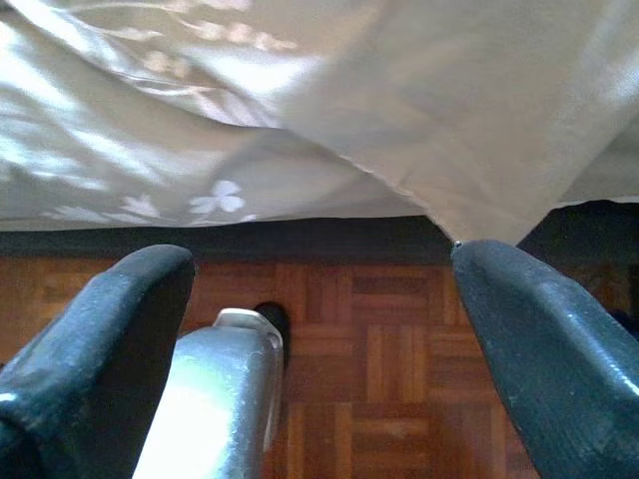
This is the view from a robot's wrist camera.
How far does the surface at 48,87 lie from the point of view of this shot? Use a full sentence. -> Looking through the camera, the surface at 48,87 is about 0.226 metres away.
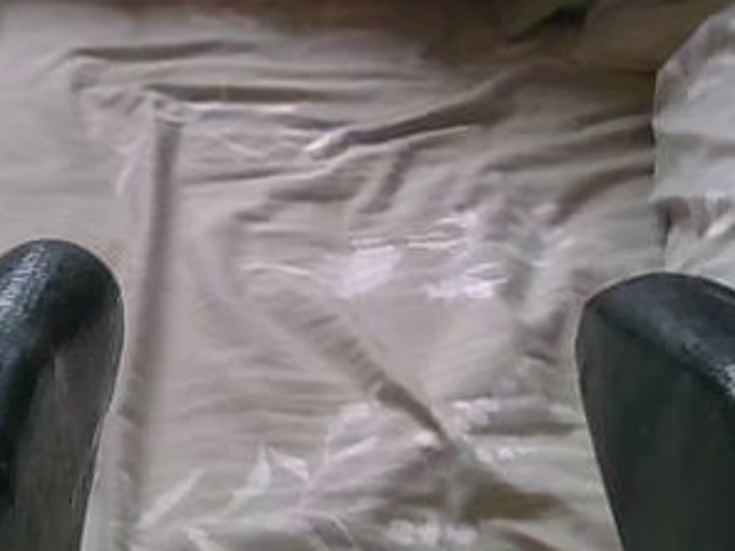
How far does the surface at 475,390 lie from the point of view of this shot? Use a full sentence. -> Looking through the camera, the surface at 475,390 is about 0.564 metres away.
